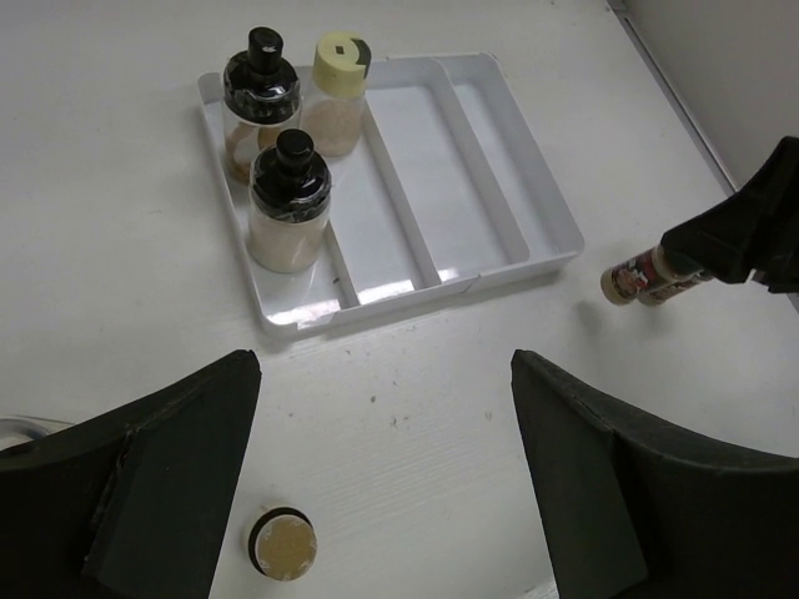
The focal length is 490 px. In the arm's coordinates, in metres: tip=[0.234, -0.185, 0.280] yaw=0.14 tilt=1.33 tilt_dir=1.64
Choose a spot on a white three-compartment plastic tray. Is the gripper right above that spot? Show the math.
White three-compartment plastic tray: at (447, 202)
Going straight down, the gripper lands at: (303, 464)
Gap right in the image ≈ 0.127 m
Gap up in the image ≈ 0.267 m
Image right, in the arm's axes = (cos(yaw), sin(yaw)) = (cos(0.14), sin(0.14)) = (0.990, 0.140)
Image up, in the arm's axes = (-sin(yaw), cos(yaw)) = (-0.140, 0.990)
Move = gap right × image right + gap up × image up = 0.127 × (0.990, 0.140) + 0.267 × (-0.140, 0.990) = (0.088, 0.282) m
New position = tip + move = (0.234, -0.185) + (0.088, 0.282) = (0.322, 0.097) m
Length of the move = √(0.088² + 0.282²) = 0.295 m
Lined up (within 0.02 m)? 0.295 ≥ 0.02, so no
